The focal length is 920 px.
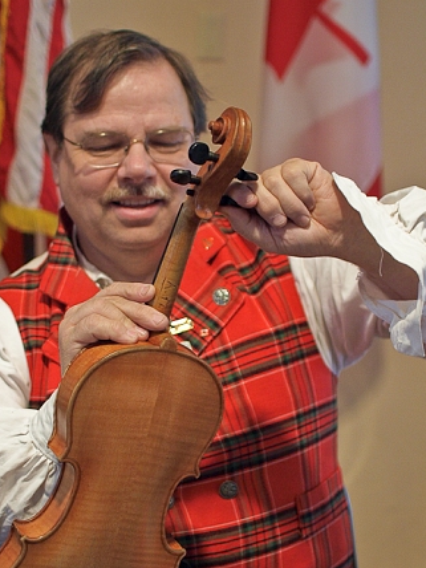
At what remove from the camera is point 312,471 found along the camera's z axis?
1325 millimetres

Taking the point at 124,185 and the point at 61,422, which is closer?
the point at 61,422

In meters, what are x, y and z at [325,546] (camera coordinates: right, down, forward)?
(0.16, 0.38, 1.32)

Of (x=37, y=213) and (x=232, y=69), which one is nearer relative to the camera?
(x=37, y=213)

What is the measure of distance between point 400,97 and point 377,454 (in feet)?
3.22

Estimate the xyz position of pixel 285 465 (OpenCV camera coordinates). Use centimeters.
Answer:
(10, 26, 130)

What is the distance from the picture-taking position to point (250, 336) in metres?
1.33

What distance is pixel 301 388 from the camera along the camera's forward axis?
52.7 inches

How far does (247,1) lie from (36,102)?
806 millimetres

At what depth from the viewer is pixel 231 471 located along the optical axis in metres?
1.26

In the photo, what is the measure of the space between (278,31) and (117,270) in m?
0.95

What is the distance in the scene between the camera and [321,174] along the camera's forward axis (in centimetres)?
114

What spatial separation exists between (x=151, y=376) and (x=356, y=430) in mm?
1676

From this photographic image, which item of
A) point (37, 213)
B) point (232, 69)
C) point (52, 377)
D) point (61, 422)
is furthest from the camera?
point (232, 69)

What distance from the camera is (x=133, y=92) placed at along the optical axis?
1.32m

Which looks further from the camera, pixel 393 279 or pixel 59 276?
pixel 59 276

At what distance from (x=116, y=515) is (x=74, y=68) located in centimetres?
69

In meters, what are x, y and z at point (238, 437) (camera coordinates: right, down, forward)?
(0.04, 0.21, 1.27)

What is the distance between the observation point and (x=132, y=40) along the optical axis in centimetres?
136

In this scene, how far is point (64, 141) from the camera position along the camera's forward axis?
137 centimetres

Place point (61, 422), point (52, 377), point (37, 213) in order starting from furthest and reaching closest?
point (37, 213) → point (52, 377) → point (61, 422)

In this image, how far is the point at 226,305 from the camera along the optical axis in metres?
1.34

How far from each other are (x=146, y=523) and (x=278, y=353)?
0.40 metres
